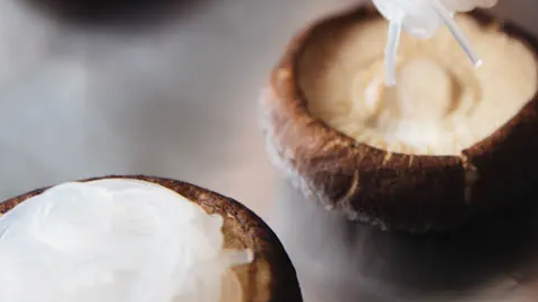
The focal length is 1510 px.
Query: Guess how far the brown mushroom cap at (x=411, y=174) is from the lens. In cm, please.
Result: Somewhere near 23.9 cm.
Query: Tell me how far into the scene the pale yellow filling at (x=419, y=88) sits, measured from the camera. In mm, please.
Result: 256 mm, roughly.
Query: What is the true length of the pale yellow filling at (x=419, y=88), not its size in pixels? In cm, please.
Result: close to 4.0 cm
